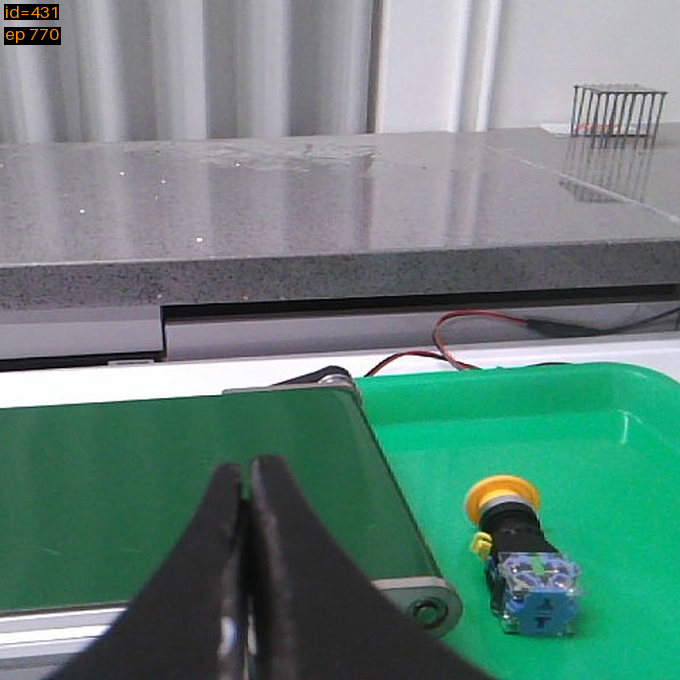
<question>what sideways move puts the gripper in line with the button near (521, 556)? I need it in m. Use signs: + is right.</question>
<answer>0.132</answer>
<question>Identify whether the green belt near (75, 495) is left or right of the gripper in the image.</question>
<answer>left</answer>
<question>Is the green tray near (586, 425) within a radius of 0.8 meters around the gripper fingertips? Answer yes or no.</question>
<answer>yes</answer>
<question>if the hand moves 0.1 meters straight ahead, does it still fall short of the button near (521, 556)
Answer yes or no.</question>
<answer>yes</answer>
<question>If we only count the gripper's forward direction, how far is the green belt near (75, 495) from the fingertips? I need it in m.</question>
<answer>0.177</answer>
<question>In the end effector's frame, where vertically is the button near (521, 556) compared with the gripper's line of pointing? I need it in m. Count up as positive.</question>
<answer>-0.154</answer>
